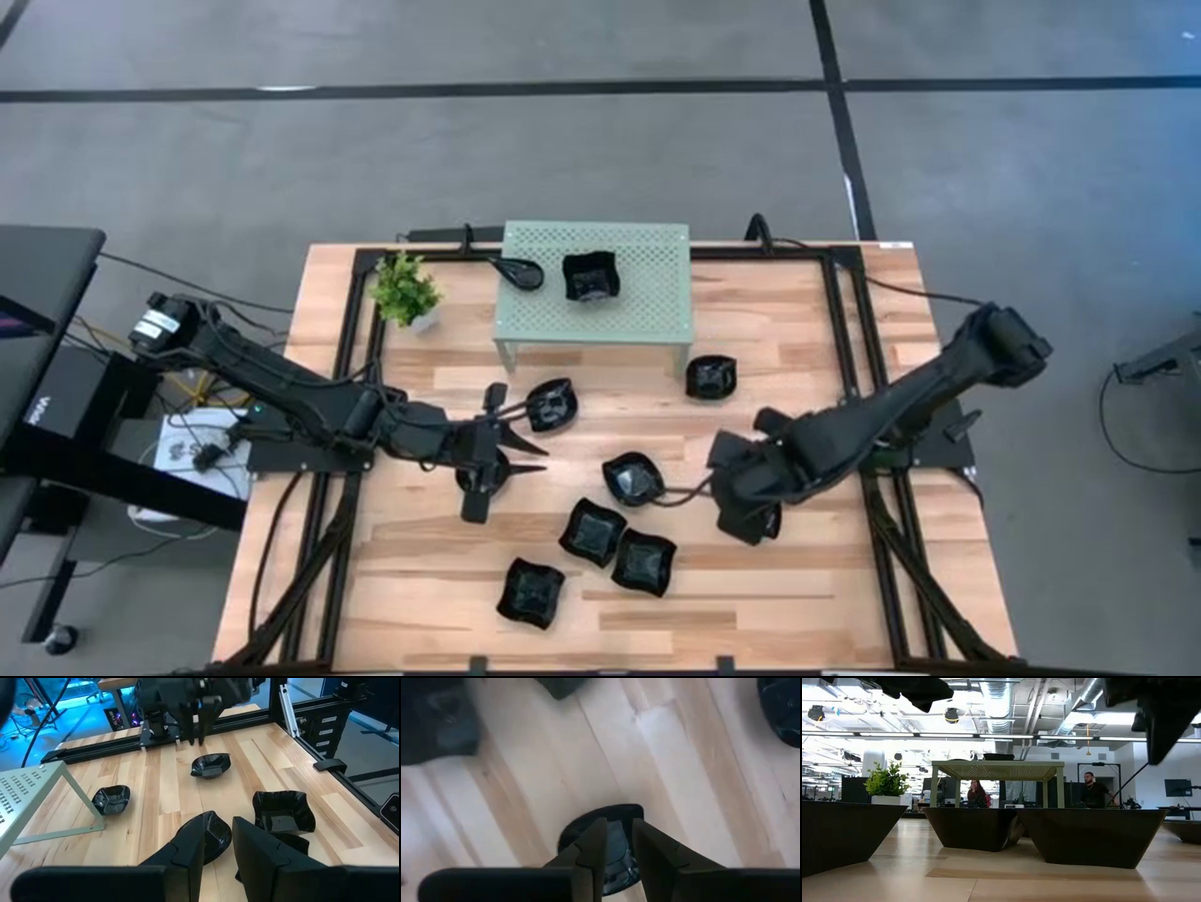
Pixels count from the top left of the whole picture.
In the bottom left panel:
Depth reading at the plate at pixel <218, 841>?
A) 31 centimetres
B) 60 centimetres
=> A
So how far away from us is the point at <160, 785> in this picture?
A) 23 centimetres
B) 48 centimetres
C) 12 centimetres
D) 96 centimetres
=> B
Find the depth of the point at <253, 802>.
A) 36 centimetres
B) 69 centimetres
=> A
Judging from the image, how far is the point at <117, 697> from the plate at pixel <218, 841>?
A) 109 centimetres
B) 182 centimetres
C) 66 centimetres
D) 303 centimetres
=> B
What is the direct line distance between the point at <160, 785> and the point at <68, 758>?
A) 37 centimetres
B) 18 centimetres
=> A
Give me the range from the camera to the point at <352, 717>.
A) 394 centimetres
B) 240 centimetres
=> B
